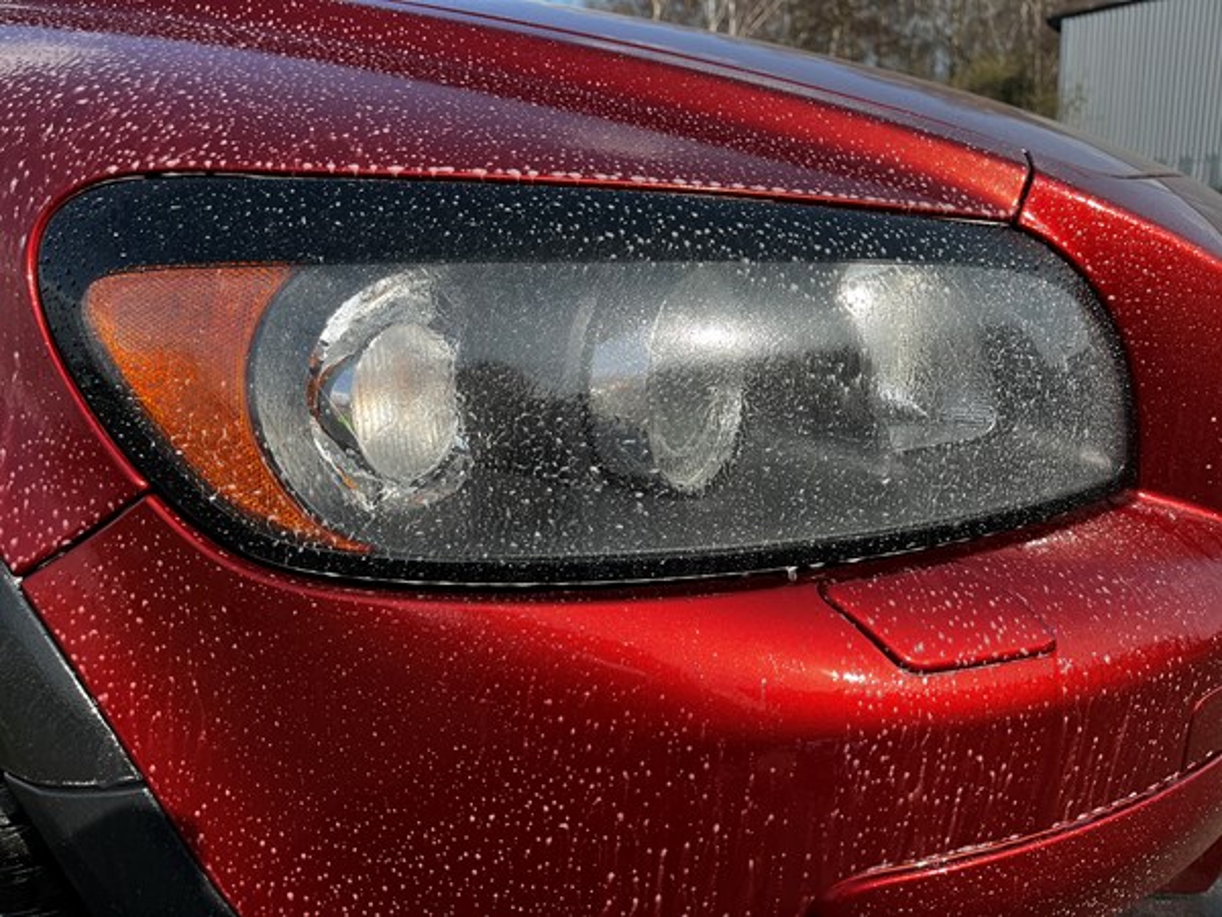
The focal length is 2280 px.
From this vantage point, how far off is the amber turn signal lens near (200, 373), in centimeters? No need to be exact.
104 cm
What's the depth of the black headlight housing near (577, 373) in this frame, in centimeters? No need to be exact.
106 cm
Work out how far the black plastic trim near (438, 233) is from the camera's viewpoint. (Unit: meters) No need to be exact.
1.05 m
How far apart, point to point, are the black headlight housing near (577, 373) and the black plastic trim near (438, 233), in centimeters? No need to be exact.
9 cm
